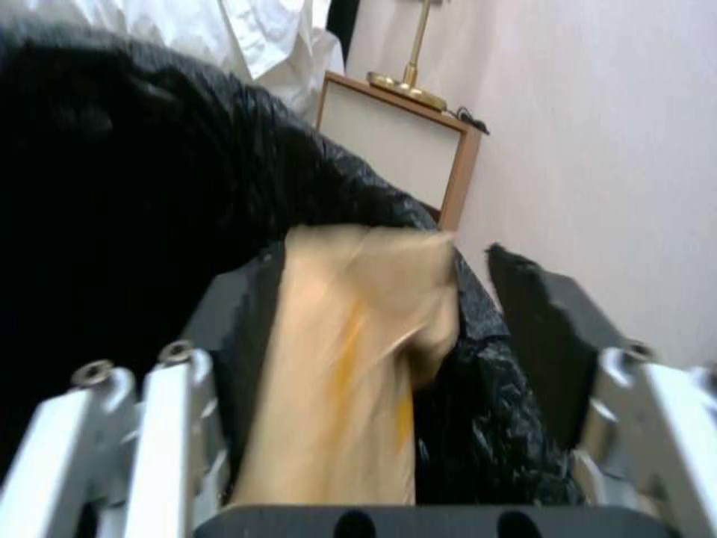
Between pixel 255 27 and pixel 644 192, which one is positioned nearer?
pixel 255 27

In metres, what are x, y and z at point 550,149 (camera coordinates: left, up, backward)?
(-0.569, 0.267, -1.076)

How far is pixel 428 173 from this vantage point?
89.4 centimetres

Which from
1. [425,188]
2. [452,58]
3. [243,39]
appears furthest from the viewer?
[452,58]

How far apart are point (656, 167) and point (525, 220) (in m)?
0.34

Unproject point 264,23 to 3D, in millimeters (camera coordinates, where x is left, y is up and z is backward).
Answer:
(184, 355, -696)

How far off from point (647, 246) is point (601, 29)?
1.538 ft

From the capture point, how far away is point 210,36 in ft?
2.11

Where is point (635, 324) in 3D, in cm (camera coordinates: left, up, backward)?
(-80.3, -12.1, -104.8)

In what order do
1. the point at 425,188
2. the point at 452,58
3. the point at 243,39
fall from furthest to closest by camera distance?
the point at 452,58
the point at 425,188
the point at 243,39

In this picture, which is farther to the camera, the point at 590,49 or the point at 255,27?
the point at 590,49

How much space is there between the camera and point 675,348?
1018mm

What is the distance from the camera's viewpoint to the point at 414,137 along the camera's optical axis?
0.89 meters

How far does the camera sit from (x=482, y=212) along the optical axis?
3.850 feet

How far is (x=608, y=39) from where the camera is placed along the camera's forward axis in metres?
0.98

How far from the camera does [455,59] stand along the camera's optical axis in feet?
3.77

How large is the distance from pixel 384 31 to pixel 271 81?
1.994ft

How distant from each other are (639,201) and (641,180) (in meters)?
0.04

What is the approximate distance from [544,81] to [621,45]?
0.19 meters

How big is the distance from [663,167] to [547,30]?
0.42 meters

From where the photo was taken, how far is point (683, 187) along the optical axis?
96.3cm

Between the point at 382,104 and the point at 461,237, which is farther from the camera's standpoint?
the point at 461,237

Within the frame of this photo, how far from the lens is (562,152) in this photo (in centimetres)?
106.4
